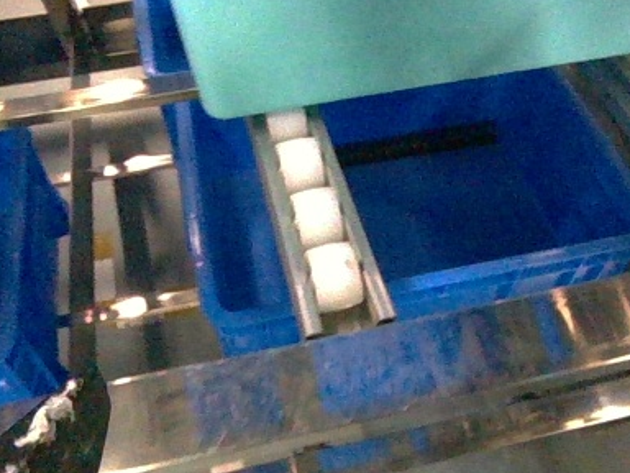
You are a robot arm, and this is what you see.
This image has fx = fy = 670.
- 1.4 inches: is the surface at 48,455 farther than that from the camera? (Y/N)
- Y.
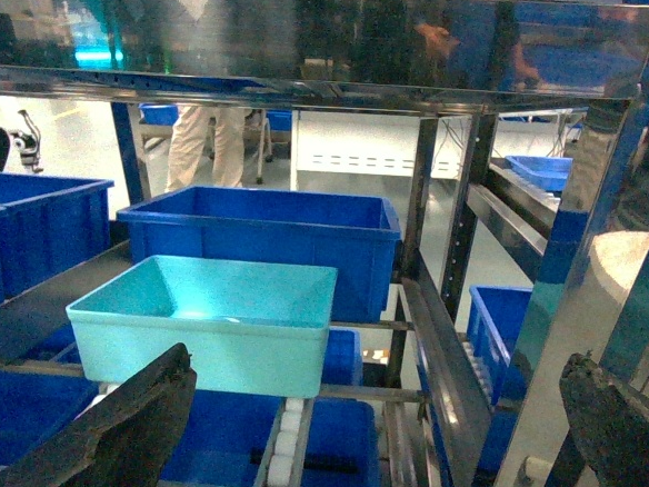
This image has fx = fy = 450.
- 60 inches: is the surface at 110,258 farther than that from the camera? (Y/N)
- N.
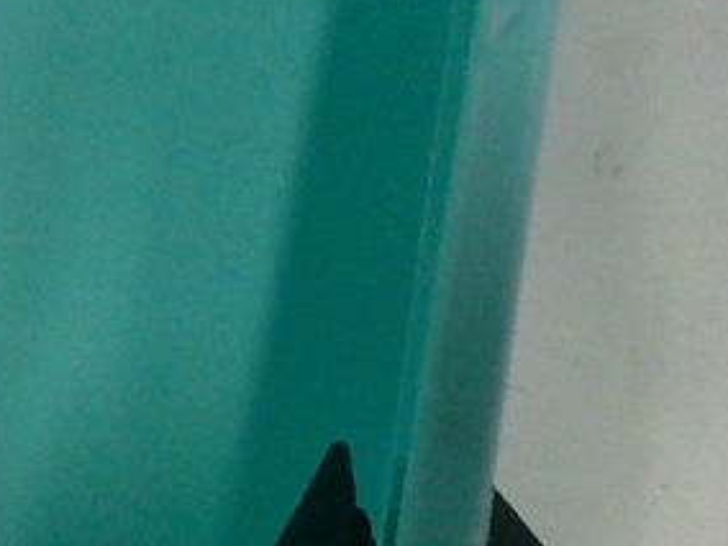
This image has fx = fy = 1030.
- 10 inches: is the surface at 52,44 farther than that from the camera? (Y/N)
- N.
